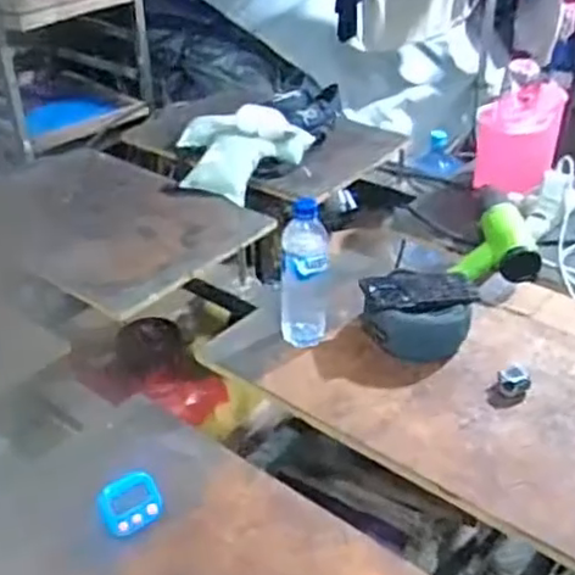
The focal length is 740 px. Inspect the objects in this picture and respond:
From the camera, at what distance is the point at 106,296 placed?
1.325 meters

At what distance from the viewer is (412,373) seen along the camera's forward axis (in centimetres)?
109.1

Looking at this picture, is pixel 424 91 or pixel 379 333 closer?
pixel 379 333

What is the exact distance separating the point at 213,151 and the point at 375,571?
111.8 centimetres

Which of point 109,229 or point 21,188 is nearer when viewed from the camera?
point 109,229

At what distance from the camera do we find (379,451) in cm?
97.0

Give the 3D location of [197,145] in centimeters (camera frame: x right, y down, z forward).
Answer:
(-20.8, -32.7, 172.4)

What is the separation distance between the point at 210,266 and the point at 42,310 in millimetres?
313

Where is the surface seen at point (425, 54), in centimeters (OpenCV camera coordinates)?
(51.3, -86.6, 281.2)

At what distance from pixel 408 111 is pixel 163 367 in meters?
1.484

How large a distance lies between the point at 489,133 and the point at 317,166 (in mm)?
461

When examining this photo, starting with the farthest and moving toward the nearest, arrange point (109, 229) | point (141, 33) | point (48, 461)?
point (141, 33) > point (109, 229) > point (48, 461)

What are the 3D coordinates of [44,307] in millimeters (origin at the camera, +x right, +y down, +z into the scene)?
(-440, 37, 1330)

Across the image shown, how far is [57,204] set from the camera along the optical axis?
1.572 metres

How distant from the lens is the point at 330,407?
1.002 meters

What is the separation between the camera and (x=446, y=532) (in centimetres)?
151.9

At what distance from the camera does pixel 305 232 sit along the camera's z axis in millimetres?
1050

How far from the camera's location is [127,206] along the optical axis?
1.554 meters

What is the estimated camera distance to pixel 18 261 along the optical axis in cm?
140.3

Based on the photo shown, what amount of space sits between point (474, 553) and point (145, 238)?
935 millimetres

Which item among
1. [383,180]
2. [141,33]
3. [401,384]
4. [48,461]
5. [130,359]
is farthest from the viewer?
[141,33]

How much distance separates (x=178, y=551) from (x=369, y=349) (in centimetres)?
44.6

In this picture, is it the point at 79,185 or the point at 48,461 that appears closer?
the point at 48,461
